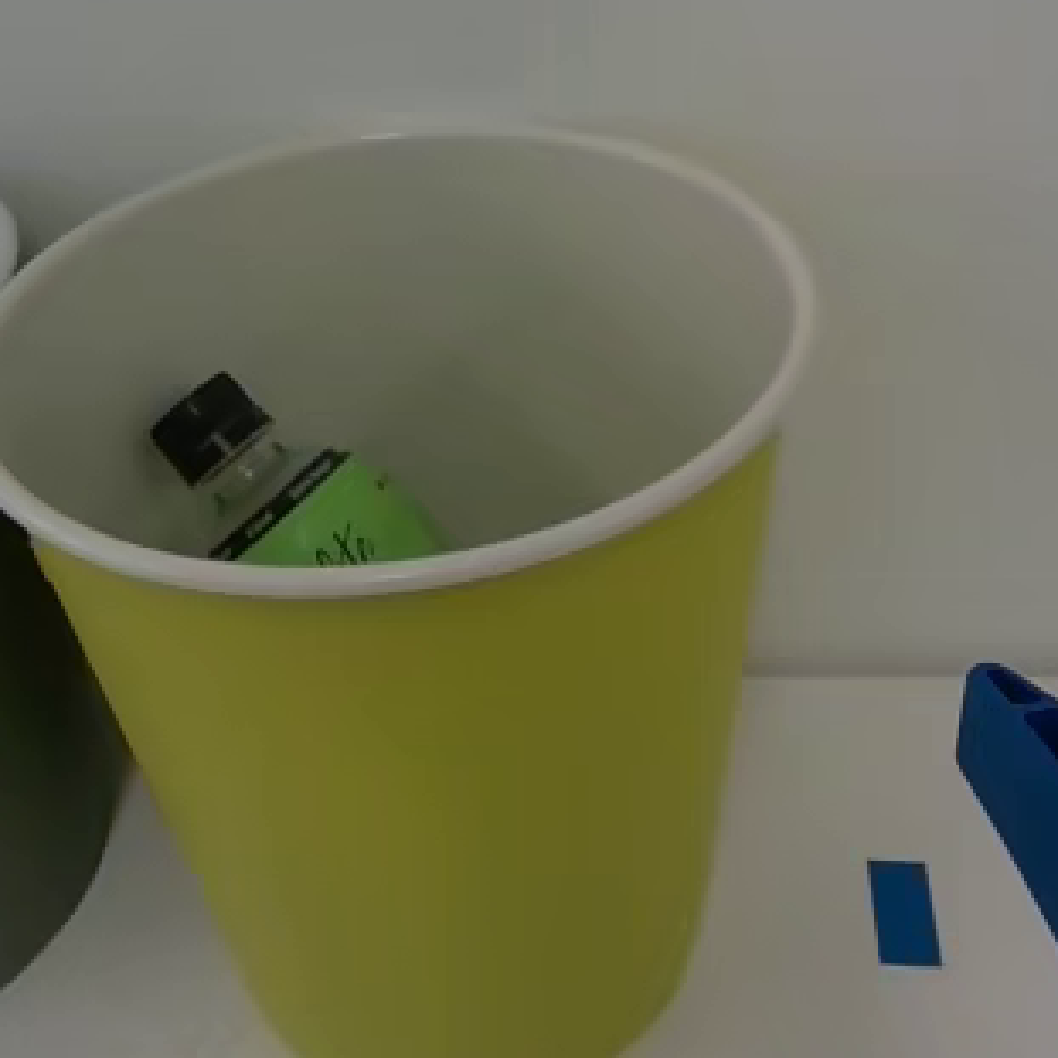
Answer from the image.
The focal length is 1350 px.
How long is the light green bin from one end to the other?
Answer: I'd guess 26.0 centimetres.
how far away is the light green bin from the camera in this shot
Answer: I'd estimate 25.1 centimetres.
